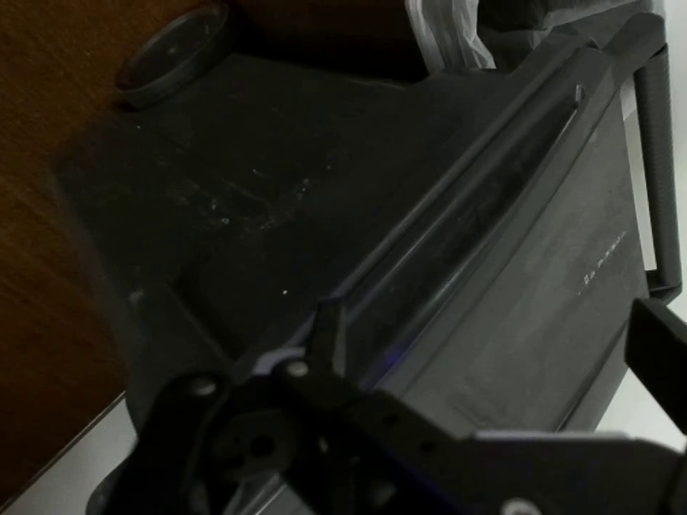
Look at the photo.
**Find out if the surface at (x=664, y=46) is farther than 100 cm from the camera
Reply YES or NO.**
NO

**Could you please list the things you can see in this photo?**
I can see a large dark plastic container that looks like a bin, a dark round object, some translucent plastic, a brown wood-like surface, and parts of the gripper.

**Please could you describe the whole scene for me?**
The view is dim and shows a large dark plastic container, possibly a bin, at a tilted angle beside a brown, wood-like surface. A dark round object and some translucent plastic are near the top, and a pale surface shows along the right and at the bottom left. Black parts of the gripper cross the bottom of the view.

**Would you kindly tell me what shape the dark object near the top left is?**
It is round, like a shallow disc with a raised rim.

